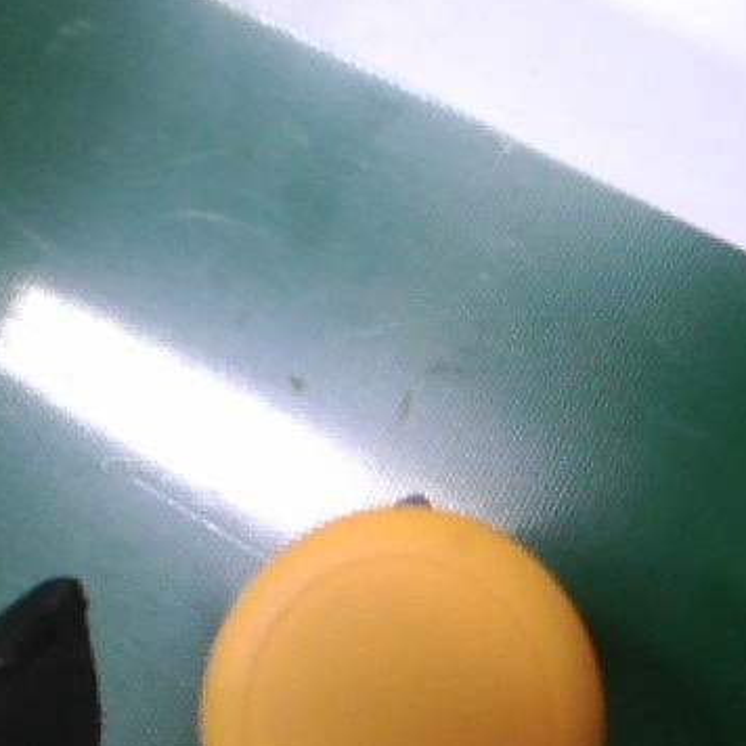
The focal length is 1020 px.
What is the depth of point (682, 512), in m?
0.162
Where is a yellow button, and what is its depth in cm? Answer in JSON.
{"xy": [405, 692], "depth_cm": 9.7}
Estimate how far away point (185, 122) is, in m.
0.180
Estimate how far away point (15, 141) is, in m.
0.181
